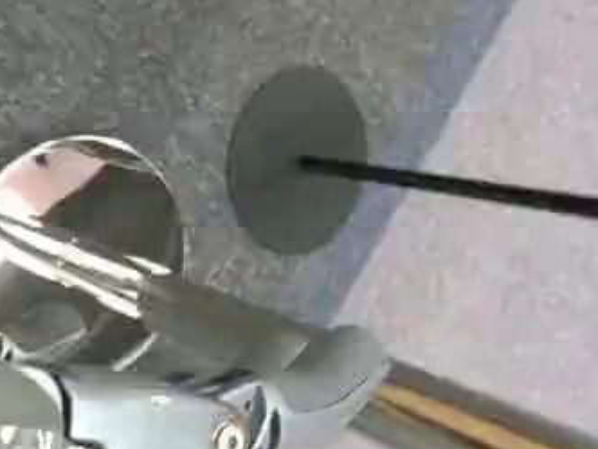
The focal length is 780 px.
Looking through the camera, the spot at pixel [175, 157] is about 103.5 centimeters away.
Of the spot at pixel [373, 65] and the spot at pixel [105, 174], the one in front from the camera's view is the spot at pixel [105, 174].
Measured from the camera, the spot at pixel [233, 56] is 107.5 centimeters away.
By my estimate, the spot at pixel [130, 49] is 95.9 centimeters from the camera.
The real-world distance between the spot at pixel [247, 276] and the spot at pixel [130, 49] is approximately 38.1 centimeters.
The segment joining the spot at pixel [233, 56] and the spot at pixel [191, 100] has a length of 9.1 centimeters.
